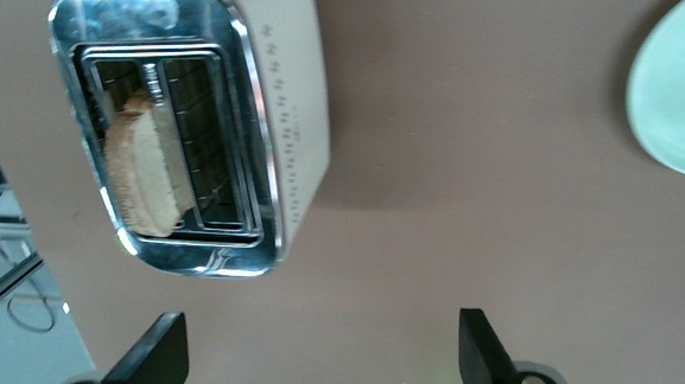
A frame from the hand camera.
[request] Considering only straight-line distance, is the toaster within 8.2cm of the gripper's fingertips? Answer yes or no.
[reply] No.
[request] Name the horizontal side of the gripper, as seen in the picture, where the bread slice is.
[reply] Left.
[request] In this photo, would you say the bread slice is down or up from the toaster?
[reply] Down.
